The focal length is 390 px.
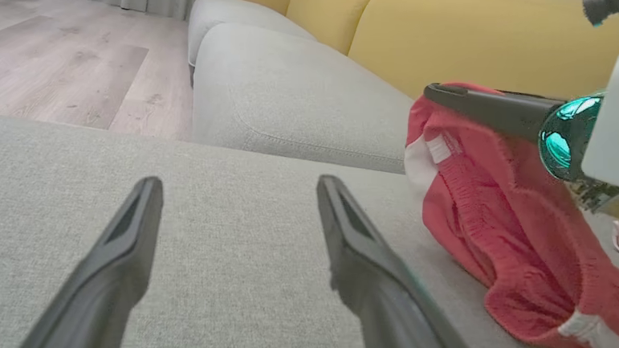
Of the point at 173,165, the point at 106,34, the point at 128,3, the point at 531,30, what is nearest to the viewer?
the point at 173,165

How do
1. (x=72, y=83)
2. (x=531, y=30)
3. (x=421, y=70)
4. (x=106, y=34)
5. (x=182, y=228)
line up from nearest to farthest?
(x=182, y=228)
(x=531, y=30)
(x=421, y=70)
(x=72, y=83)
(x=106, y=34)

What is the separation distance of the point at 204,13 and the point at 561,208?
189.9cm

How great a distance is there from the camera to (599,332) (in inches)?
9.92

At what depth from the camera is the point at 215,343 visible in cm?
20.0

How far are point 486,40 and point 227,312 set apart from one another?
0.971 metres

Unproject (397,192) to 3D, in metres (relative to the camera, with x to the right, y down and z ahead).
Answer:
(0.091, 0.019, 0.445)

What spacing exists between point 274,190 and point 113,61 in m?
1.735

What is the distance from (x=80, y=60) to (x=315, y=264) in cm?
176.4

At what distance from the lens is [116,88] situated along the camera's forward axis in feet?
4.721

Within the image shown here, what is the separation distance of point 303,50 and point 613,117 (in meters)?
1.037

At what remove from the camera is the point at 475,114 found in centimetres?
27.9

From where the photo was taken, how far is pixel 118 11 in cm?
285.2

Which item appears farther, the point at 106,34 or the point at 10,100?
the point at 106,34

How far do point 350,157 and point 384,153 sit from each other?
2.48 inches

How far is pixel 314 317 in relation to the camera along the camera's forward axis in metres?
0.238

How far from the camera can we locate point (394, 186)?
1.519ft

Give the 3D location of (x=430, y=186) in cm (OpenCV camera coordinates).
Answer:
(9.0, 0.9, 32.1)

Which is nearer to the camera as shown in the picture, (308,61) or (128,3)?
(308,61)

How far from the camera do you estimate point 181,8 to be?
3224 millimetres

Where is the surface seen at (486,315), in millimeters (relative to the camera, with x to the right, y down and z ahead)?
(119, 96, 294)

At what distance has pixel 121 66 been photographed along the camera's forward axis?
67.05 inches

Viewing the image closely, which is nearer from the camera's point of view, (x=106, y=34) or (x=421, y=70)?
(x=421, y=70)
